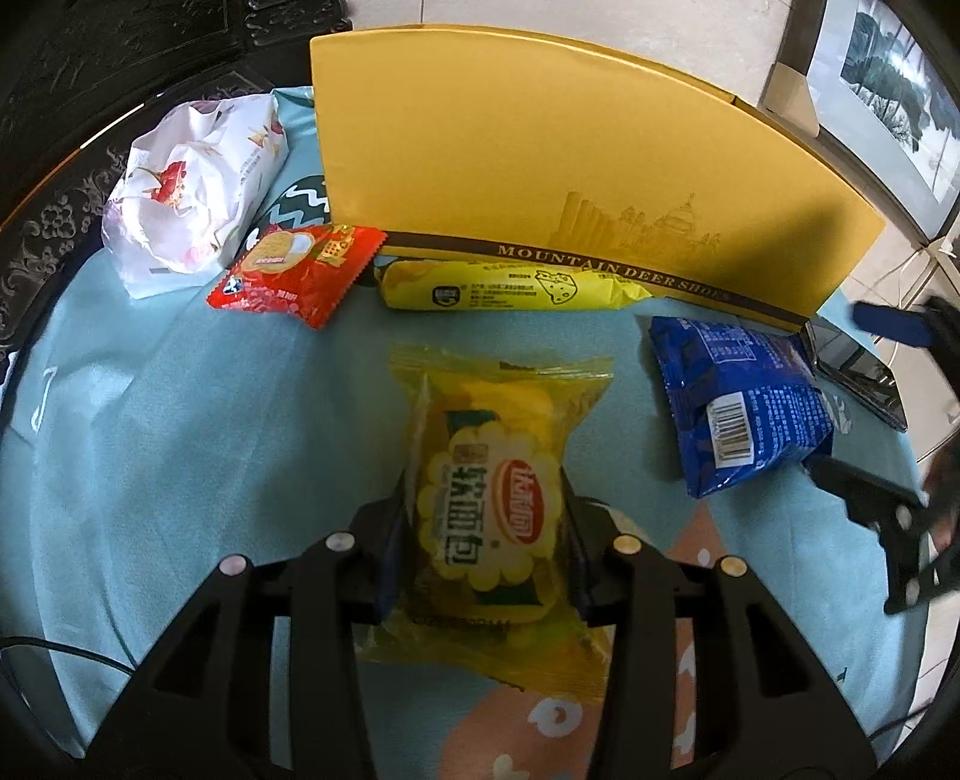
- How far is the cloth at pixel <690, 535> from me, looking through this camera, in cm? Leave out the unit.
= 11.9
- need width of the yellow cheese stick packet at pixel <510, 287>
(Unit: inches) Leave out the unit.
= 0.9
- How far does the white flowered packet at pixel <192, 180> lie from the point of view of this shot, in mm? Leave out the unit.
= 146
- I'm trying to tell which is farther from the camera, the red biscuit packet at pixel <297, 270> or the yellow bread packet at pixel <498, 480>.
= red biscuit packet
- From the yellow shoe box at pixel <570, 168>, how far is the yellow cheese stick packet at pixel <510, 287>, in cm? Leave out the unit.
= 5.9
